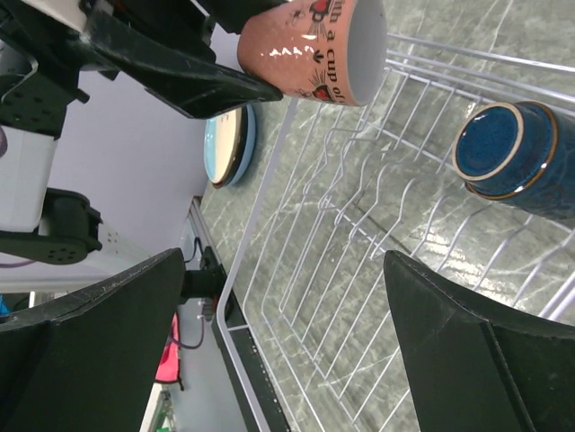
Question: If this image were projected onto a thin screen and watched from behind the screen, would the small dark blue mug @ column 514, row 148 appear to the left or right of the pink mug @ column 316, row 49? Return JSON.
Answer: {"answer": "left"}

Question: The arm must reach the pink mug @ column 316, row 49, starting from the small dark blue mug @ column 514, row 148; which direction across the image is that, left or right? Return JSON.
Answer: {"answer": "left"}

